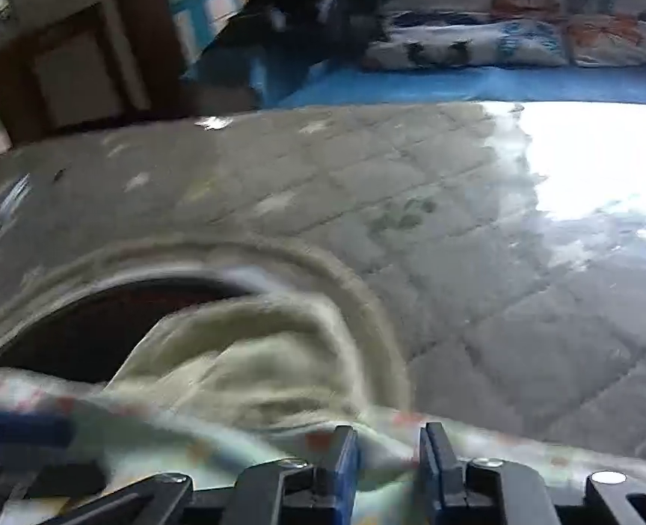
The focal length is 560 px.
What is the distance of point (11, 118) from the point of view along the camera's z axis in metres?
2.837

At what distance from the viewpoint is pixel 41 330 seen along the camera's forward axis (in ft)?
0.964

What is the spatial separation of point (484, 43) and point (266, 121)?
116.8cm

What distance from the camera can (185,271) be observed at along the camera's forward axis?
0.982 feet

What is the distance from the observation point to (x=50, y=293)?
0.324 m

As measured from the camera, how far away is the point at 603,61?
4.280 ft

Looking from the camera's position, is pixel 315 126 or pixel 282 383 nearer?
pixel 282 383

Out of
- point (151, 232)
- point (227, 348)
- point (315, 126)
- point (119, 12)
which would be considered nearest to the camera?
point (227, 348)

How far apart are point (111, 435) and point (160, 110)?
2.758 m

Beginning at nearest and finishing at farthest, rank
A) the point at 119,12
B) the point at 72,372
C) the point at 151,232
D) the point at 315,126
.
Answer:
the point at 72,372, the point at 151,232, the point at 315,126, the point at 119,12

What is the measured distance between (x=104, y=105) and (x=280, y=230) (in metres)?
2.808

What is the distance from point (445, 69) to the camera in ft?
4.728

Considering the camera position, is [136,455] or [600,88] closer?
[136,455]

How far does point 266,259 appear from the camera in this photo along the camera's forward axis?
11.32 inches

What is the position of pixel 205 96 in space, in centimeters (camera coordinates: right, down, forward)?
(-31.9, -44.2, 140.4)

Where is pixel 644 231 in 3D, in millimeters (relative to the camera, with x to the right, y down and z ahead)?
(151, -17, 231)

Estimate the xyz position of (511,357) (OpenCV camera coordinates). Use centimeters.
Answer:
(6.9, 3.4, 19.1)

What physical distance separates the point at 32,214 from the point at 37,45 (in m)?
2.425

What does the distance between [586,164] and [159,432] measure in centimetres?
26.5

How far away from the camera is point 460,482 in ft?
0.301

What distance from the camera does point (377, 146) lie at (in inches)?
14.46

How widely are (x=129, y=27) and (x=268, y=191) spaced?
8.258 ft

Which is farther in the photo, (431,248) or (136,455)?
(431,248)
